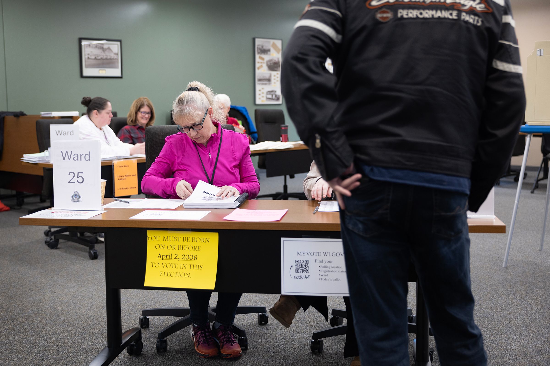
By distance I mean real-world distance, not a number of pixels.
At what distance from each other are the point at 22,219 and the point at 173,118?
724mm

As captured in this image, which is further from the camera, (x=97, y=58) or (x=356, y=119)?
(x=97, y=58)

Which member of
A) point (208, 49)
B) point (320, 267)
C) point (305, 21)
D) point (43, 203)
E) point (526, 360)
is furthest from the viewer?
point (208, 49)

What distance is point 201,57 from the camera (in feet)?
22.1

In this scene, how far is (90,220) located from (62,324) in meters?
0.91

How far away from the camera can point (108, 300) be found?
1.71 metres

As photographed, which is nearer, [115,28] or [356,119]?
[356,119]

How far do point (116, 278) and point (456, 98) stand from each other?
1.31 meters

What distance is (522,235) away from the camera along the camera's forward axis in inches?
146

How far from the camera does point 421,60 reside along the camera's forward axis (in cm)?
87

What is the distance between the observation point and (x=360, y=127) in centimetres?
90

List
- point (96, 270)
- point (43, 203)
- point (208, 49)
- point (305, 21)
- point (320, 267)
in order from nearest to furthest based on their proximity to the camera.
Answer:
point (305, 21) → point (320, 267) → point (96, 270) → point (43, 203) → point (208, 49)

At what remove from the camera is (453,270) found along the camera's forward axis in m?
0.92

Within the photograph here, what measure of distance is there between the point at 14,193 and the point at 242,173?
4.46 meters

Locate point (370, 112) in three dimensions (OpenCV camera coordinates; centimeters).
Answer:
(19, -14, 89)

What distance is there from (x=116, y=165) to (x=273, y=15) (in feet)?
17.2

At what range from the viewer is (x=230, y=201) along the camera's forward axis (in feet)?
5.73

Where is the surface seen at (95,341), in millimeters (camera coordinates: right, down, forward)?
(-779, 690, 1974)

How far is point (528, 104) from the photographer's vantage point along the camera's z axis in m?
2.96

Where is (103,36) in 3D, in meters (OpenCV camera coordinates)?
(-2.21, -1.89, 5.87)

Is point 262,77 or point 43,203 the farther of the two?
point 262,77

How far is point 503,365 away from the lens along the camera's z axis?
176cm

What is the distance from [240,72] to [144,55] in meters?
1.54
